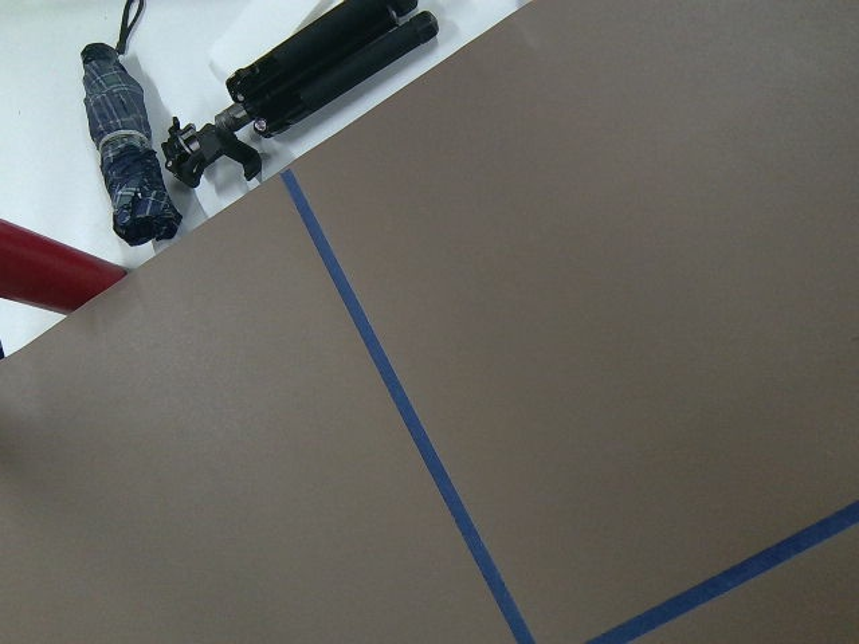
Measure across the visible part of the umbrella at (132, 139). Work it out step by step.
True span ~ 5.2 cm
Edge pixels: (98, 149), (151, 135)
Span in pixels = sqrt((151 - 98)**2 + (149 - 135)**2) = 55 px
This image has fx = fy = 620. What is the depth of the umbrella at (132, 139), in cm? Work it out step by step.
Distance from the camera = focal length * true span / span in pixels = 620 * 5.2 / 55 = 58.6 cm
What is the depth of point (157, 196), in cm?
60.6
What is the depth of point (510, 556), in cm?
39.5
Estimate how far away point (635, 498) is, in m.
0.38
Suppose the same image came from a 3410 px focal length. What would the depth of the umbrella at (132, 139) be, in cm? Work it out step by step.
Distance from the camera = focal length * true span / span in pixels = 3410 * 5.2 / 55 = 322.4 cm
